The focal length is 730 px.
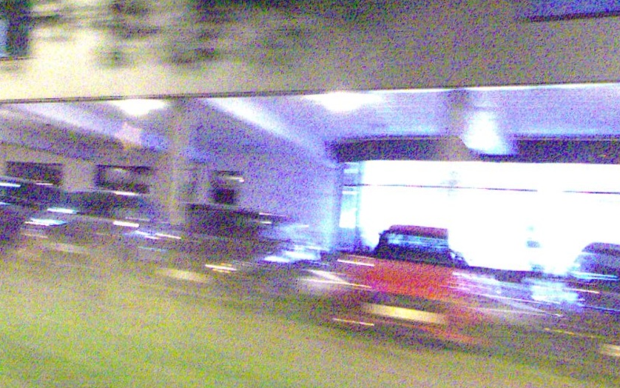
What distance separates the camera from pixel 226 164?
3014cm

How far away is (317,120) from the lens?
20621mm

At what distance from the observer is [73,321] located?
4.26m

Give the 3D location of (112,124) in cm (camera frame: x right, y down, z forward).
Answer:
(-640, -217, 2309)

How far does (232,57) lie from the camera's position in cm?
722

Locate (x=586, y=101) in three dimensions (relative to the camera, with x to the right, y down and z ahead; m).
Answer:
(5.71, -1.83, 16.23)

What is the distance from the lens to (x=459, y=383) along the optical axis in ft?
24.2

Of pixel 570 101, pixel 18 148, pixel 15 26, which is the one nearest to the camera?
pixel 15 26

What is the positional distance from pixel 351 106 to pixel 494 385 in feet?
38.0

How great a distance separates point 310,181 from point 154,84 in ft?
45.5

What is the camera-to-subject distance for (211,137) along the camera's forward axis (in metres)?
25.3

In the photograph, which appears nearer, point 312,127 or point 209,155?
point 312,127

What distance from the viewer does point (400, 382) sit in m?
7.01

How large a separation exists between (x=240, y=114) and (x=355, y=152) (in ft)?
22.8

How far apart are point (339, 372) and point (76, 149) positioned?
1035 inches

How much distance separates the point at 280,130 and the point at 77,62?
20.5 feet

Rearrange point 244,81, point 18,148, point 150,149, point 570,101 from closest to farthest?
point 244,81 → point 570,101 → point 150,149 → point 18,148

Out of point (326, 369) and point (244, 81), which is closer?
point (326, 369)

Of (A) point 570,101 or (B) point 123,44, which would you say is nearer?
(B) point 123,44

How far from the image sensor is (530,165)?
23.6m

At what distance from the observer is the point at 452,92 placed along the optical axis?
1352 centimetres

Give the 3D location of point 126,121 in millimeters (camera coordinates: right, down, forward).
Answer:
(-5908, -2223, 23040)

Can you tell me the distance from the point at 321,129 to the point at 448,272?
43.4ft
